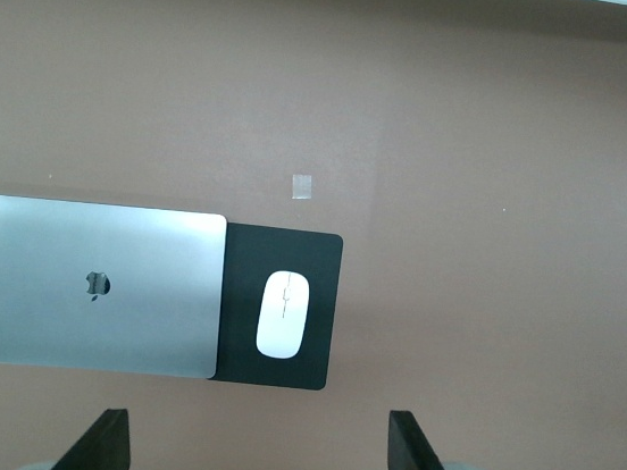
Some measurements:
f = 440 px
Edge to edge, how wide is the white mouse, in cm? Number only.
6.0
Give me the longest visible dimension of the white mouse. Report lengths in cm. Number only.
11.4
What is the distance between the white mouse located at x=285, y=303 and the silver laptop located at x=93, y=286, measured point to point, in cm? Number only.
24.2
the depth at the white mouse, in cm? Number only.
56.6
